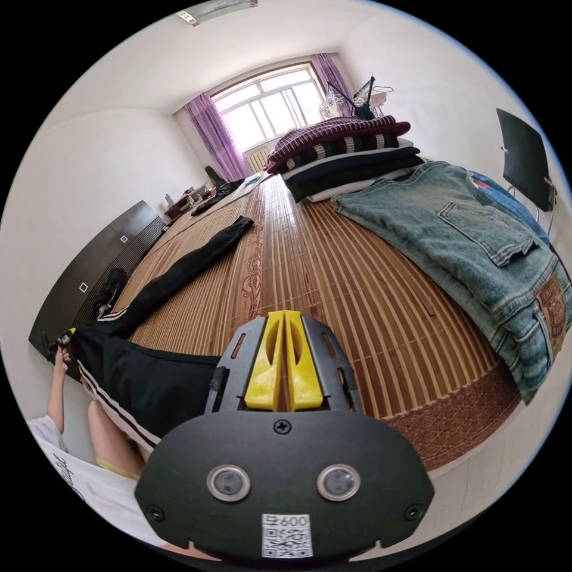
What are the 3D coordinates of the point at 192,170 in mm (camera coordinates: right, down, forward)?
(-2128, -2779, 2882)

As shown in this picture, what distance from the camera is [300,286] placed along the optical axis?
24.0cm

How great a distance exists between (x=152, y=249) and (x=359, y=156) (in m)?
2.036

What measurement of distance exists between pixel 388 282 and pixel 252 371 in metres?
0.192

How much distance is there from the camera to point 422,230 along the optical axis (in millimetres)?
164

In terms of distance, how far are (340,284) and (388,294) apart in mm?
63

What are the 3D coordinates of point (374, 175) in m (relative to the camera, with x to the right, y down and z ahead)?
(0.263, -0.342, 0.379)

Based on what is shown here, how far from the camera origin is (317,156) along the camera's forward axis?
378 millimetres

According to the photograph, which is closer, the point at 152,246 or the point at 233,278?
the point at 233,278

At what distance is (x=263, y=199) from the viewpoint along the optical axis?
24.92 inches

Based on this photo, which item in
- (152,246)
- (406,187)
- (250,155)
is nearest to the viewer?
(406,187)

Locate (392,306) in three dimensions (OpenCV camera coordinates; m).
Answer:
(0.121, 0.017, 0.165)

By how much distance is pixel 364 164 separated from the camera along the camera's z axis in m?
0.365

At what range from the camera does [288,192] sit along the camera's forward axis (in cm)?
55.8

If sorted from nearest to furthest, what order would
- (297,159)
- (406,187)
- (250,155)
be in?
(406,187)
(297,159)
(250,155)

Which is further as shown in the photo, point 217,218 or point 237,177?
point 237,177

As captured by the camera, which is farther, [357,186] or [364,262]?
[357,186]

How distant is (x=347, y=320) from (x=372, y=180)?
45.5cm

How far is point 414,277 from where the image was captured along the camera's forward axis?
0.573 ft

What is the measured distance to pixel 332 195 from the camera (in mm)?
414

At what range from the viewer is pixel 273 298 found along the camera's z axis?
251 mm

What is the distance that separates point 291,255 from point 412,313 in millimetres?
215

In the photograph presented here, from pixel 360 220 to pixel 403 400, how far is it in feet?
0.953
